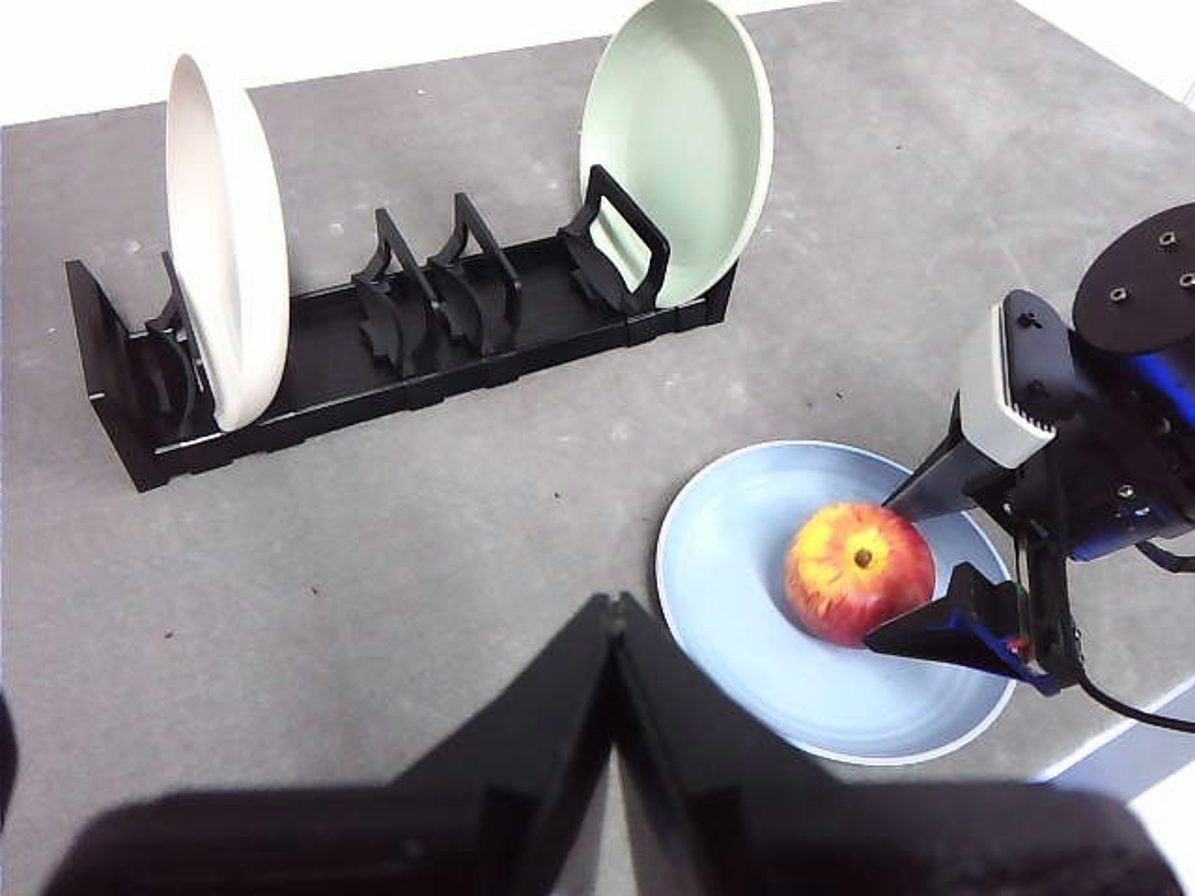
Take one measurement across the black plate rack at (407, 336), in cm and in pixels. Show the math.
Physical span ≈ 12.6 cm
Edge pixels: (390, 215), (424, 406)
Span in pixels = √((424 - 390)² + (406 - 215)²) = 194 px
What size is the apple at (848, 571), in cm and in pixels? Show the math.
Physical span ≈ 7.4 cm
Edge pixels: (793, 607), (914, 529)
Span in pixels = √((914 - 793)² + (607 - 529)²) = 144 px
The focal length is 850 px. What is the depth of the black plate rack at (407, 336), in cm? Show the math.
Distance = focal length · physical span / span in pixels = 850 · 12.6 / 194 = 55.2 cm
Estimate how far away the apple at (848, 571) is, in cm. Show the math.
Distance = focal length · physical span / span in pixels = 850 · 7.4 / 144 = 43.7 cm
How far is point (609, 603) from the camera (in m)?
0.125
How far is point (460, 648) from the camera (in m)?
0.444
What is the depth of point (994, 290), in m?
0.673
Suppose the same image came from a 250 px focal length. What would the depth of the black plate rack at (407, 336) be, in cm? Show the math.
Distance = focal length · physical span / span in pixels = 250 · 12.6 / 194 = 16.2 cm
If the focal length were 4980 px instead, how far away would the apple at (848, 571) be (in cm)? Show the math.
Distance = focal length · physical span / span in pixels = 4980 · 7.4 / 144 = 255.9 cm
